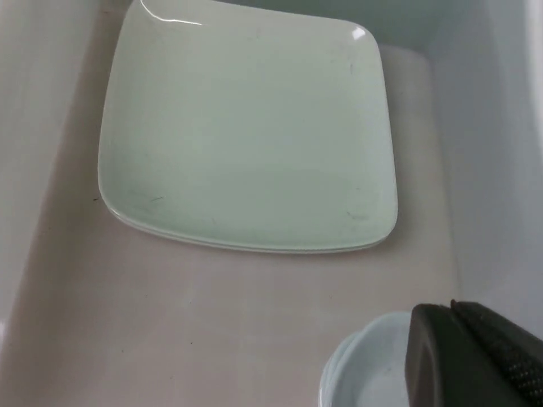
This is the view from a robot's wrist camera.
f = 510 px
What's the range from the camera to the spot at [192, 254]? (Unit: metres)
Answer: 0.389 metres
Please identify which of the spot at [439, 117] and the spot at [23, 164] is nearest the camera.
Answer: the spot at [23, 164]
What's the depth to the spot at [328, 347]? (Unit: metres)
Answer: 0.377 metres
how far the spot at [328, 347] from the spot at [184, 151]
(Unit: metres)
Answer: 0.189 metres
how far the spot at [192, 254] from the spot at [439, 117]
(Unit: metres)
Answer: 0.271 metres
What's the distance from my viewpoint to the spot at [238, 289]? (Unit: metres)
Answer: 0.384 metres
